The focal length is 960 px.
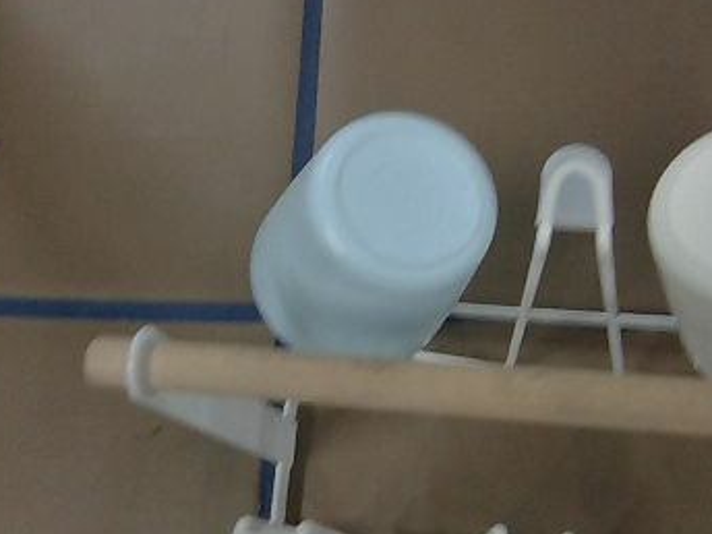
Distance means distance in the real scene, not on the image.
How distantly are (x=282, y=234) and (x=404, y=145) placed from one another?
4.6 centimetres

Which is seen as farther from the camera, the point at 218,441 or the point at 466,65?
the point at 466,65

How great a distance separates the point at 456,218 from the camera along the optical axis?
28.3cm

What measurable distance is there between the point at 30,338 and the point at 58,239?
5.0 cm

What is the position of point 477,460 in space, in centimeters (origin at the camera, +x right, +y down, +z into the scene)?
(5.1, 8.1, 40.4)

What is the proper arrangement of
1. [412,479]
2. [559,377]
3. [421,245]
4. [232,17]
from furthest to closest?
1. [232,17]
2. [412,479]
3. [421,245]
4. [559,377]

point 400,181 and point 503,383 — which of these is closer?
point 503,383

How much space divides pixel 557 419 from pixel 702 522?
0.599 ft

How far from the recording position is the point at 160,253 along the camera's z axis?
18.22 inches

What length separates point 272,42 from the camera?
0.486m

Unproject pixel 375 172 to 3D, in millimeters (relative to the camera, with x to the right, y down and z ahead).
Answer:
(6, -28, 283)

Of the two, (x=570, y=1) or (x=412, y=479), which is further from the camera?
(x=570, y=1)

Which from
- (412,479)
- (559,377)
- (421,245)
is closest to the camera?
(559,377)

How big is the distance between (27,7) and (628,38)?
31.6cm

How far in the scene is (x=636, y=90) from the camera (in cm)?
44.2

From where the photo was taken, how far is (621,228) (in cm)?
42.4

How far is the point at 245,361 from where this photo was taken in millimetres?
250

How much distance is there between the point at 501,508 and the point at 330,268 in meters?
0.170

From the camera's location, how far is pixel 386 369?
24.2 cm

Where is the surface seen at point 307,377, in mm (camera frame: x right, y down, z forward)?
(-12, 28, 244)

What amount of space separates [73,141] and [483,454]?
0.845 ft

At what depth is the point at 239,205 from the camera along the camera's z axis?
463mm

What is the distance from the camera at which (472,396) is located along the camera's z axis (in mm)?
237
